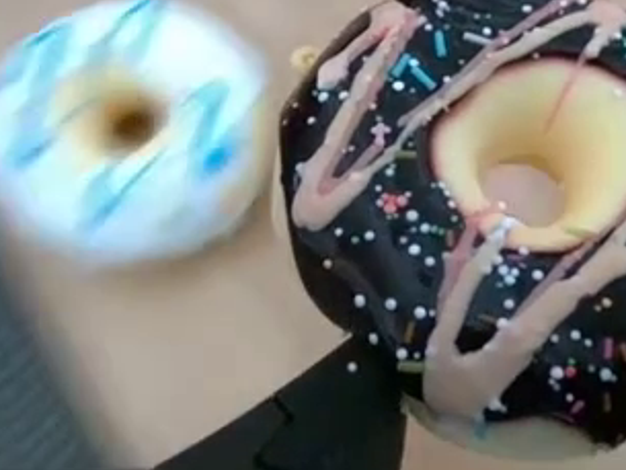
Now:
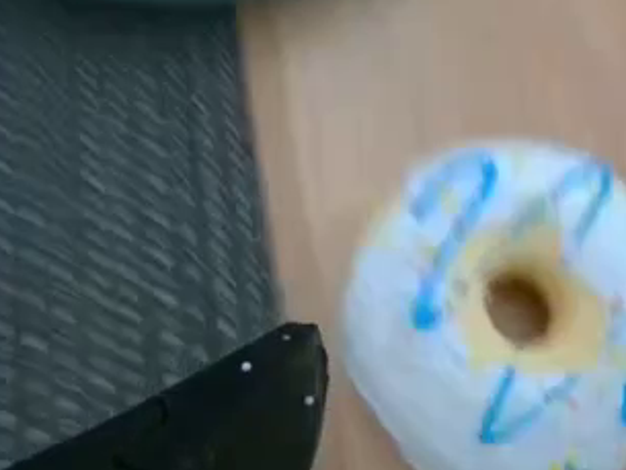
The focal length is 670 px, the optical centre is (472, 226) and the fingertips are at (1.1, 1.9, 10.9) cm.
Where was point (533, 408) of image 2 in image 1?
[127, 184]
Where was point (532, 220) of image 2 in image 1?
[101, 58]
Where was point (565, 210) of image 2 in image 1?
[124, 41]
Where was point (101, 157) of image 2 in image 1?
out of view
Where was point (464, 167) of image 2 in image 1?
[37, 42]
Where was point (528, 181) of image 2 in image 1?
[91, 34]
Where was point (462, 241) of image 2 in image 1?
[53, 93]
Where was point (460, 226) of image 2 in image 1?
[39, 85]
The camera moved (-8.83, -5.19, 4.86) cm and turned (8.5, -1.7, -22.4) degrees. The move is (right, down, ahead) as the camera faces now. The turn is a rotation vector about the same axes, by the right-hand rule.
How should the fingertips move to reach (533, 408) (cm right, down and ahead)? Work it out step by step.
In image 1: (127, 184)
Lens distortion: small
Without the rotation = (127, 184) rotated by (-8.5, 1.7, 22.4) degrees = (177, 160)
Parallax in x = 177 − 533 = -356 px
Pixels from centre = 177 − 472 = -295 px
Depth = (focal length × move right − pixels from centre × move ahead) ÷ parallax = (670 × (-8.83) − (-295) × 4.86) ÷ (-356) = (-5916.1 − (-1433.7)) ÷ (-356) = -4482.4 ÷ (-356) = 12.6 cm
Right of the camera = (x − centre x) × depth ÷ focal length = (533 − 472) × 12.6 ÷ 670 = 1.1 cm
Down from the camera = (y − centre y) × depth ÷ focal length = (408 − 226) × 12.6 ÷ 670 = 3.4 cm
From the fingertips = (right, down, depth) − fingertips = (1.1, 3.4, 12.6) − (1.1, 1.9, 10.9) = (0.0, 1.5, 1.7) cm
Would closing now pinch that exact spot? no
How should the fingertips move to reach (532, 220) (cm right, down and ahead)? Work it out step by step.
In image 1: (101, 58)
Lens distortion: small
Without the rotation = (101, 58) rotated by (-8.5, 1.7, 22.4) degrees = (208, 43)
Parallax in x = 208 − 532 = -324 px
Pixels from centre = 208 − 472 = -264 px
Depth = (focal length × move right − pixels from centre × move ahead) ÷ parallax = (670 × (-8.83) − (-264) × 4.86) ÷ (-324) = (-5916.1 − (-1283.04)) ÷ (-324) = -4633.06 ÷ (-324) = 14.3 cm
Right of the camera = (x − centre x) × depth ÷ focal length = (532 − 472) × 14.3 ÷ 670 = 1.3 cm
Down from the camera = (y − centre y) × depth ÷ focal length = (220 − 226) × 14.3 ÷ 670 = -0.1 cm
From the fingertips = (right, down, depth) − fingertips = (1.3, -0.1, 14.3) − (1.1, 1.9, 10.9) = (0.2, -2.0, 3.4) cm
Would closing now pinch that exact spot? no
